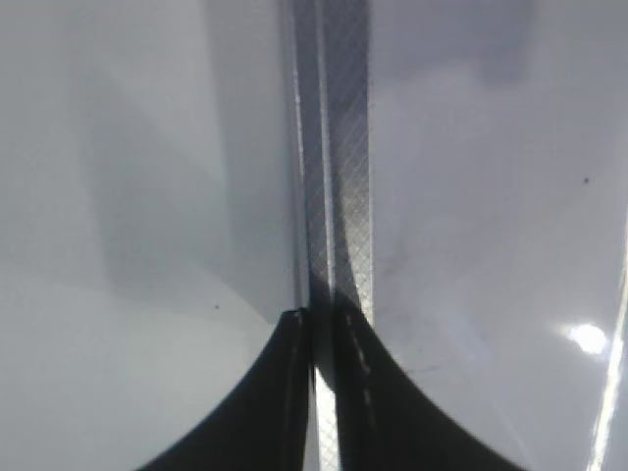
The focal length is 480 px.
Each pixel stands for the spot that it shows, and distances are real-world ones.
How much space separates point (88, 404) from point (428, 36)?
11.3cm

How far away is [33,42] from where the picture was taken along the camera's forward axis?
0.294 feet

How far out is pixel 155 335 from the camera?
0.372ft

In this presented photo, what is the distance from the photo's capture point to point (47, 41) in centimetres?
9.0

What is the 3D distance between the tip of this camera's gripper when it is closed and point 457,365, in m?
0.035

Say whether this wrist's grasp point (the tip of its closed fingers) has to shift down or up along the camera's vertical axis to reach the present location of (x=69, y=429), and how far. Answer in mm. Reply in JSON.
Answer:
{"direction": "down", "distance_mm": 19}

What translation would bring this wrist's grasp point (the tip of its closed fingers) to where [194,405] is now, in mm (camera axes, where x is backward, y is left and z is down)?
(-2, 32, 15)

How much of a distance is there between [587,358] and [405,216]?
0.224 ft

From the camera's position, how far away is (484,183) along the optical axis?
0.108 m

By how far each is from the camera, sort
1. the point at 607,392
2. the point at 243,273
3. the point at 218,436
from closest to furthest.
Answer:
the point at 218,436
the point at 243,273
the point at 607,392

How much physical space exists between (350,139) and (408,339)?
0.172 ft

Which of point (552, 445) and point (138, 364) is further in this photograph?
point (552, 445)

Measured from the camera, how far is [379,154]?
0.332ft

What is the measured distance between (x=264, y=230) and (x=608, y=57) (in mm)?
81

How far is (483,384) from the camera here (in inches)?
5.02

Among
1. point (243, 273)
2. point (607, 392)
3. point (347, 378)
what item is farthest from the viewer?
point (607, 392)

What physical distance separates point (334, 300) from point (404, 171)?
33 millimetres

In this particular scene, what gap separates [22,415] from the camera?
11.5 centimetres

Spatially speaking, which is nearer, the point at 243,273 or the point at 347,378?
the point at 347,378

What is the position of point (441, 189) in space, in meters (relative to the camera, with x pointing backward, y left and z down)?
(-0.106, -0.028, -0.006)

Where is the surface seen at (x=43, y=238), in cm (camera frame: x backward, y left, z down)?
(-10.2, 5.7, 0.4)

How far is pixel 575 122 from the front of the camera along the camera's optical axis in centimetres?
10.6

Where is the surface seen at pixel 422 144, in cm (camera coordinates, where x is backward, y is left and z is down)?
(-10.2, -2.3, -1.6)

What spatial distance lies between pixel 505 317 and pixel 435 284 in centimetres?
2.2

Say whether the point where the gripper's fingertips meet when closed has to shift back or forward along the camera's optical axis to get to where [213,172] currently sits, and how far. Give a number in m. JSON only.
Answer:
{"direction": "back", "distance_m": 0.019}

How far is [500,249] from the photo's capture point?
114 mm
